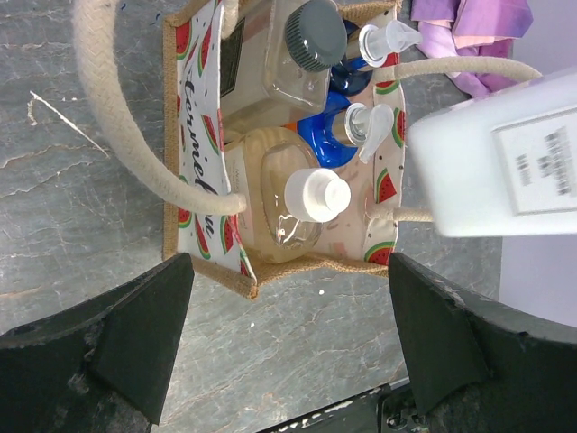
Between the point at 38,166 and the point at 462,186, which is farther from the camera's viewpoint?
the point at 38,166

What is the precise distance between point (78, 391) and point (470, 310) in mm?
89

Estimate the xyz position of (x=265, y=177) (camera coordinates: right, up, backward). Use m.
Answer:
(-0.017, 0.023, -0.209)

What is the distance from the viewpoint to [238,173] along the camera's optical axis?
0.734 ft

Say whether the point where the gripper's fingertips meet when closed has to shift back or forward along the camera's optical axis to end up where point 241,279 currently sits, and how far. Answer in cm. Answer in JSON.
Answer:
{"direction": "forward", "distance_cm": 7.1}

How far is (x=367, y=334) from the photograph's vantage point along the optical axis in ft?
1.594

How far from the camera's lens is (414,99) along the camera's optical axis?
51.8cm

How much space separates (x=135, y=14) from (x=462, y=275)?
608 mm

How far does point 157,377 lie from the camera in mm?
111

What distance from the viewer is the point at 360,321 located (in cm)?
47.6

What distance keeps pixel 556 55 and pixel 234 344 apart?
2.527 feet

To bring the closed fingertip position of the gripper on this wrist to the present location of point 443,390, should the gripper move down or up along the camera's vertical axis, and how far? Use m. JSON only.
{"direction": "down", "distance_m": 0.028}

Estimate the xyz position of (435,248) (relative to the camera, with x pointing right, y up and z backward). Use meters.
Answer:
(0.229, -0.053, -0.568)

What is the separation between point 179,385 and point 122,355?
0.948ft

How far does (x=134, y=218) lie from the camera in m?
0.308

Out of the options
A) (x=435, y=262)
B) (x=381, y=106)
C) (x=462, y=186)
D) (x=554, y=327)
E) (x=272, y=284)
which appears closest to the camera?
(x=554, y=327)

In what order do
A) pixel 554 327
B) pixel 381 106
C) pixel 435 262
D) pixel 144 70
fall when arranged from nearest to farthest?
pixel 554 327, pixel 381 106, pixel 144 70, pixel 435 262

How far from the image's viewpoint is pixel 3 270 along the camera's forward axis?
0.257 meters

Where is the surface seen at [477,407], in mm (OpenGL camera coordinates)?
(41, -43, -78)

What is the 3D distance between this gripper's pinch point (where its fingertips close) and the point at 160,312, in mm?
56

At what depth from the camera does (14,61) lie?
0.839 feet

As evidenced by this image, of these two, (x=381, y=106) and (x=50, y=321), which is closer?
(x=50, y=321)

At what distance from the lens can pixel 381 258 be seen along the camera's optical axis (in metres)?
0.277

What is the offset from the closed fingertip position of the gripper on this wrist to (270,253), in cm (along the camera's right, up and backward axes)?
(-1.2, -0.4, -7.5)

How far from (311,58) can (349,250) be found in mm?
168

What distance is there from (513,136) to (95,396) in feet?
0.619

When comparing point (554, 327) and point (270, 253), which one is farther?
point (270, 253)
